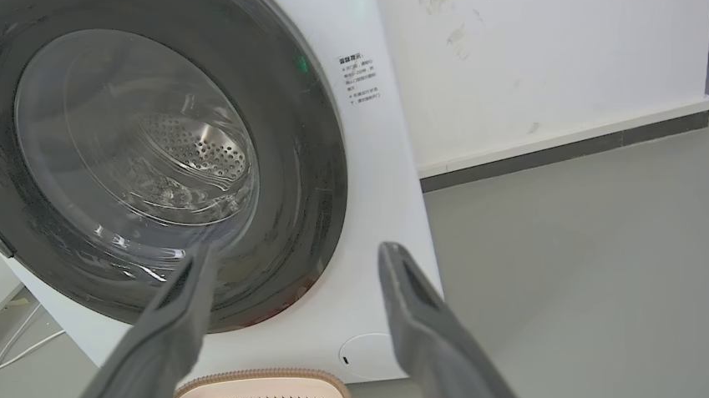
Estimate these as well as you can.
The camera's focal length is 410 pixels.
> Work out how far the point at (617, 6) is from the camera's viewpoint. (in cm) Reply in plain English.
Estimated at 95.5 centimeters.
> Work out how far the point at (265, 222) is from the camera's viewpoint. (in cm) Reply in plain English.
Estimated at 48.3 centimeters.
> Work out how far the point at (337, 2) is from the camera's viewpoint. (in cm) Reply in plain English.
Estimated at 38.7 centimeters.
